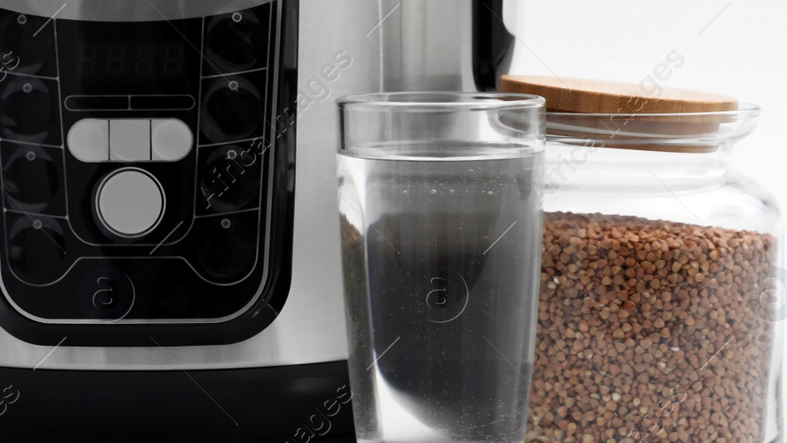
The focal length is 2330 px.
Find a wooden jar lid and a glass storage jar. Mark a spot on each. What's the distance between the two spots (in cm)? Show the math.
Wooden jar lid: pixel (611, 94), depth ~ 89.7 cm
Glass storage jar: pixel (655, 301), depth ~ 88.5 cm
Gap in the image plane ~ 8.0 cm
Depth gap = 89.7 - 88.5 = 1.2 cm
Distance = sqrt(gap in the image plane**2 + depth gap**2) = sqrt(8.0**2 + 1.2**2) = 8.1 cm
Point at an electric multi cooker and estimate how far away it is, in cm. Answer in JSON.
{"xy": [137, 93], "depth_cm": 89.2}
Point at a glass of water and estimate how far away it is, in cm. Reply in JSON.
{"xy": [442, 288], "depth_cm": 85.9}
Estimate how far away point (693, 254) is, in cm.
88.5
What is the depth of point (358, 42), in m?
0.91
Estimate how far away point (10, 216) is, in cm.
91.1
